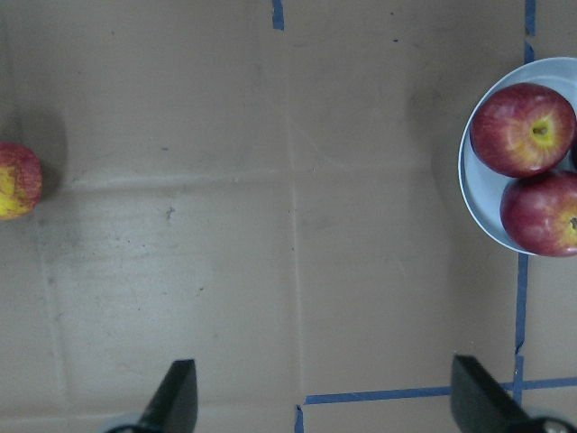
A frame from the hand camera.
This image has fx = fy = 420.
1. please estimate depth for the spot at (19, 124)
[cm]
39.3 cm.
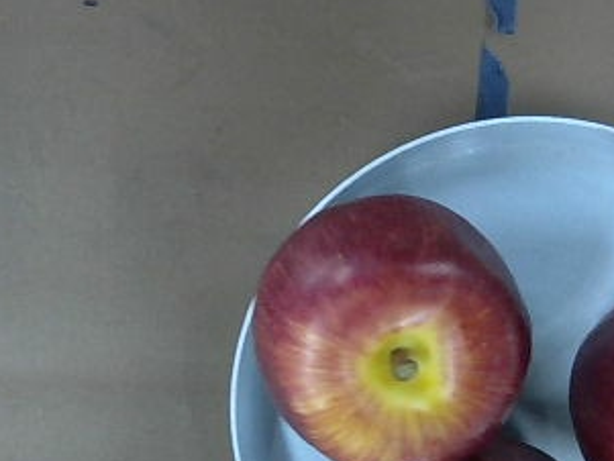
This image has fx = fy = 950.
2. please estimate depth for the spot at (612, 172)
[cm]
29.3 cm.
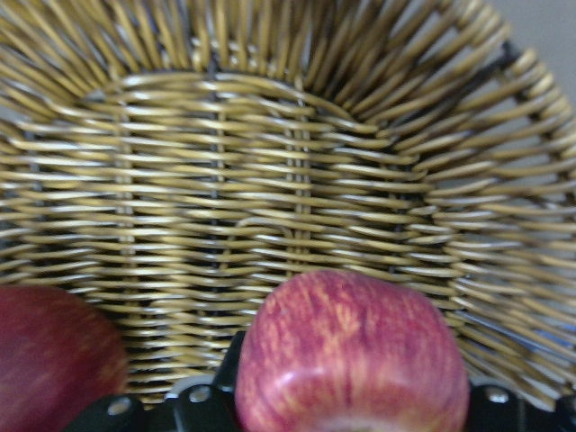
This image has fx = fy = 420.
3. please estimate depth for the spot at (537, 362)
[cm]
15.9 cm.
